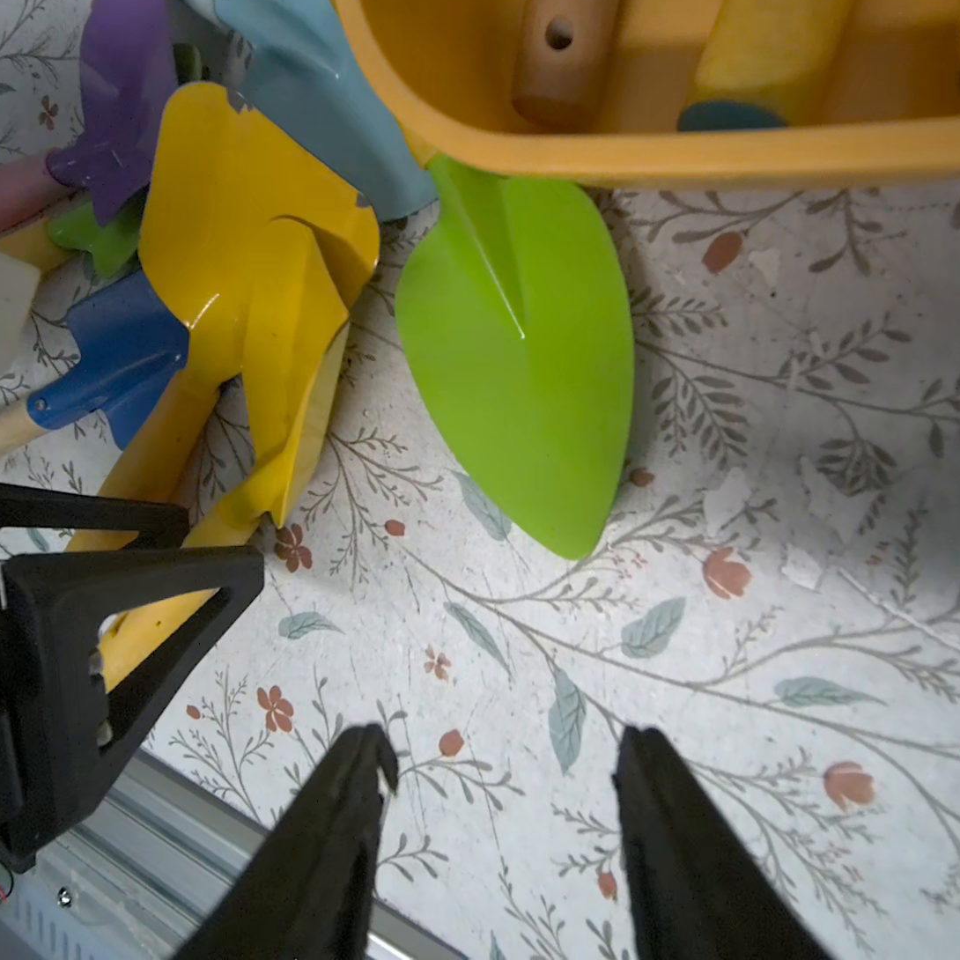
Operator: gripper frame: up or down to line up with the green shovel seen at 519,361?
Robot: up
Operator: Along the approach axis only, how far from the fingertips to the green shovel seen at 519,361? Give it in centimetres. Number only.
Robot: 10.6
